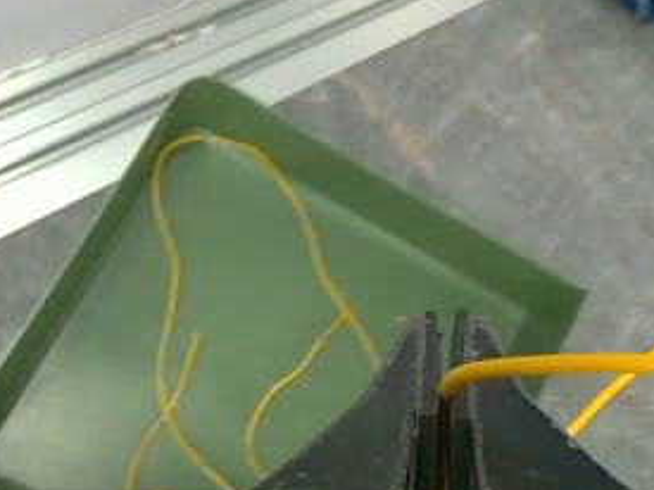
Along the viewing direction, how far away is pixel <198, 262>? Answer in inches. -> roughly 17.1 in
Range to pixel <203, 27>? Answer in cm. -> roughly 50.1 cm
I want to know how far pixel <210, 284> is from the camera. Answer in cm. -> roughly 43.3 cm
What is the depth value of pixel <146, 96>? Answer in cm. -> roughly 47.6 cm
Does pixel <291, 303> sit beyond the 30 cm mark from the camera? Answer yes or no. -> yes
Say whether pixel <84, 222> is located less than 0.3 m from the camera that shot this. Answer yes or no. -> no
